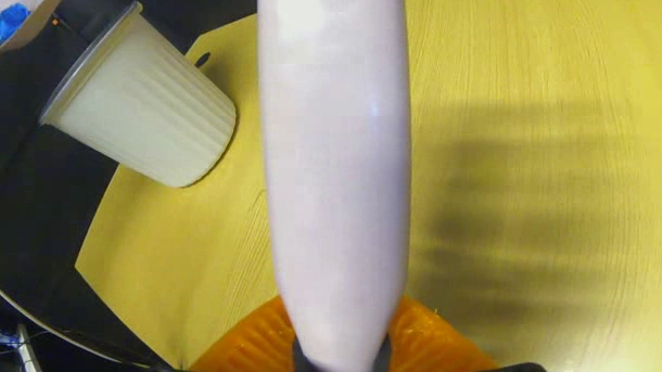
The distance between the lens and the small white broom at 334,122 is 84mm.
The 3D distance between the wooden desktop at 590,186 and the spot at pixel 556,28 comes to 190mm.
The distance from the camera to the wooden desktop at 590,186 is 204mm.
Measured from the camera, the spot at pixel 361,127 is 85mm away.
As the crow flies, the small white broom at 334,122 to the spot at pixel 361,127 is 7mm.
